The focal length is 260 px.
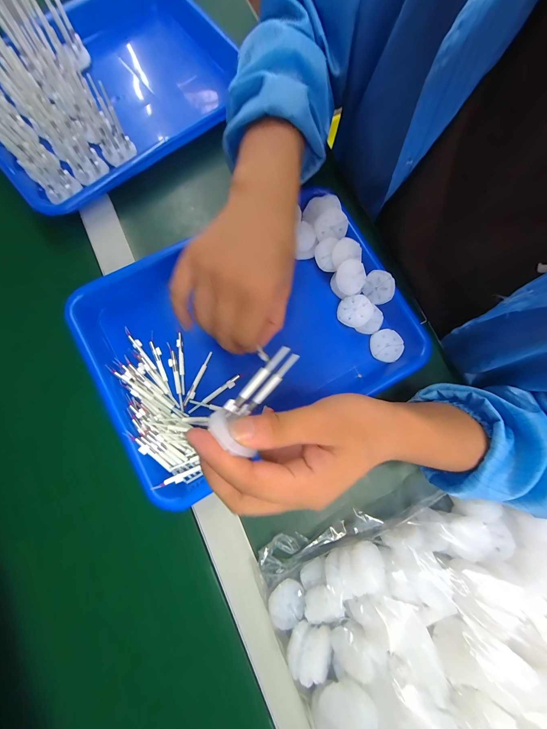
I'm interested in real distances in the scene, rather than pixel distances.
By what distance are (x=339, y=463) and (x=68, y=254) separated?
48.4 centimetres

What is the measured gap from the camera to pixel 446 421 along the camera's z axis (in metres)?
0.206

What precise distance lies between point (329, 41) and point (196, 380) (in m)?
0.342

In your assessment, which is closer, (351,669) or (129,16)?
(351,669)

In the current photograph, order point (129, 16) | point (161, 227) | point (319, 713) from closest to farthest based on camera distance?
point (319, 713) < point (161, 227) < point (129, 16)

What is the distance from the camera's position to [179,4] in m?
0.373

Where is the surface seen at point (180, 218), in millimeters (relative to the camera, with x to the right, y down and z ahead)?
(-118, -184, 321)

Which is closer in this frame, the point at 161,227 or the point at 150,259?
the point at 150,259

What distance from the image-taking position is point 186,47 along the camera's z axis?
366 millimetres

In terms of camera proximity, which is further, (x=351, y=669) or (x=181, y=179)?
(x=181, y=179)

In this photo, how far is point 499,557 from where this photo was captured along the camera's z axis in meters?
0.243

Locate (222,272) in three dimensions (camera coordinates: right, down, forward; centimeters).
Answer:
(-4.0, -7.2, 20.1)

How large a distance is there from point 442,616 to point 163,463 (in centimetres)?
29.5

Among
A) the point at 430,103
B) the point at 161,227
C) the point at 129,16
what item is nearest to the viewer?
the point at 430,103

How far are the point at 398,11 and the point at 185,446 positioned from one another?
1.305ft

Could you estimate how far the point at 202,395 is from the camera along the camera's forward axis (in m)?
0.276

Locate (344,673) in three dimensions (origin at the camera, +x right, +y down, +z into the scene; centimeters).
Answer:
(6.2, 27.6, 22.8)

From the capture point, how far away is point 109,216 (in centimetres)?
31.3

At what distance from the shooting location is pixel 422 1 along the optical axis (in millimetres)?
180

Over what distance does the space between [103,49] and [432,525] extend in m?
0.736

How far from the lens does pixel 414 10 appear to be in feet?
0.611

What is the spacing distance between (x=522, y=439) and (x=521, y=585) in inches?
5.12

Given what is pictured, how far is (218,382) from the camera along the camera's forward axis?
0.281 meters
